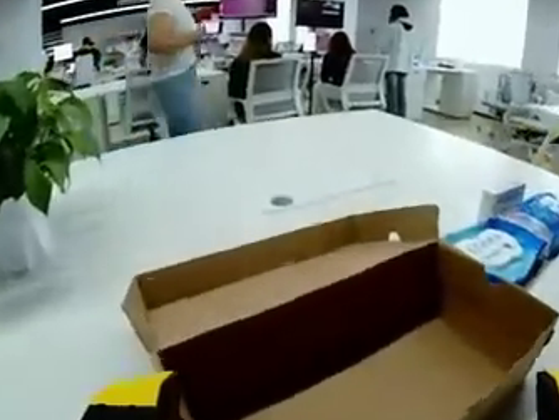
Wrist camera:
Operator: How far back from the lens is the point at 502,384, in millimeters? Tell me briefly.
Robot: From where the picture was taken, the point at 502,384 is about 181 millimeters away.
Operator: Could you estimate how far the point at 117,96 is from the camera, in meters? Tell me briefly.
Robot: The range from the camera to the point at 117,96 is 2.930 meters.
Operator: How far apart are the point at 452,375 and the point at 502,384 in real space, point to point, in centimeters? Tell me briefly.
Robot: As the crow flies, the point at 452,375 to the point at 502,384 is 10.4 centimeters.
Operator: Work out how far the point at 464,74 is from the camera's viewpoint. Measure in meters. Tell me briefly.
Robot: In camera coordinates, the point at 464,74 has a depth of 4.126 meters.
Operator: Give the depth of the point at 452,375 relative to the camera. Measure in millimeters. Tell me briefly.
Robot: The depth of the point at 452,375 is 276 millimeters.
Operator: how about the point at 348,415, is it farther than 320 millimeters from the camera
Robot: no
